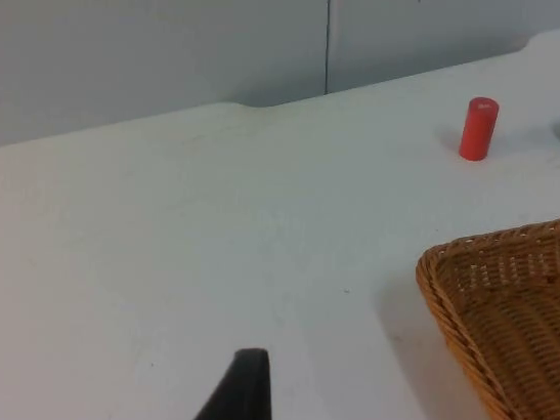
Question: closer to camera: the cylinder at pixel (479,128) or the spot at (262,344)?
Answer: the spot at (262,344)

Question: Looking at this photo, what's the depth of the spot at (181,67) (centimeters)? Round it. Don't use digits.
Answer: seventy-two centimetres

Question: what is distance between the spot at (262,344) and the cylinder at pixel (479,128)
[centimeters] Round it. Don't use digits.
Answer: thirty-two centimetres

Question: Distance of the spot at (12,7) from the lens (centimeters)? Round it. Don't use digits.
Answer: sixty-three centimetres

